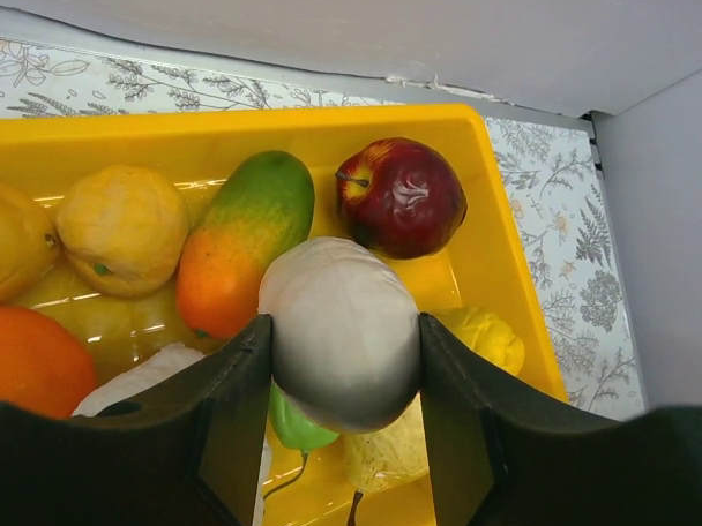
**How far from the red apple at column 401, row 195 is the mango at column 241, row 252? Use a full sentence.**
Measured point to point, the mango at column 241, row 252 and the red apple at column 401, row 195 are 0.100 metres apart.

**How much more distant than the mango at column 241, row 252 is the spot at pixel column 198, row 53? Use a full sentence.**
The spot at pixel column 198, row 53 sits deeper in the scene than the mango at column 241, row 252, by 0.097 metres.

**State how much farther from the camera the yellow tray at column 490, row 239 is than the spot at pixel column 273, row 248. Use a full sentence.**
Relative to the spot at pixel column 273, row 248, the yellow tray at column 490, row 239 is further back by 0.091 metres.

**Out of the red apple at column 401, row 195 and the spot at pixel column 597, row 324, which is closer in? Use a full sentence.**
Of the red apple at column 401, row 195 and the spot at pixel column 597, row 324, nearest the camera position is the red apple at column 401, row 195.

**camera to the spot at pixel column 398, row 332 distance pls
Use a full sentence.**
From where the picture was taken, the spot at pixel column 398, row 332 is about 0.129 metres away.

**Report the depth value at the spot at pixel column 98, row 134. Use a full sentence.**
Seen from the camera, the spot at pixel column 98, row 134 lies at a depth of 0.202 metres.

**how far away is the spot at pixel column 537, row 322 from the camera in this shot
Use a full sentence.**
The estimated depth of the spot at pixel column 537, row 322 from the camera is 0.301 metres.

